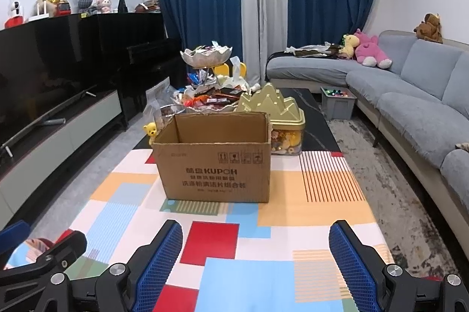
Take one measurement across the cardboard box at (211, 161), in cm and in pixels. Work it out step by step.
Actual size ≈ 20.7 cm
Edges: (211, 113), (211, 201)
Apparent size = 201 − 113 = 88 px
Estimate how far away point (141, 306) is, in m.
0.07
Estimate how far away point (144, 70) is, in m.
1.98
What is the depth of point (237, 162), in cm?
43.5
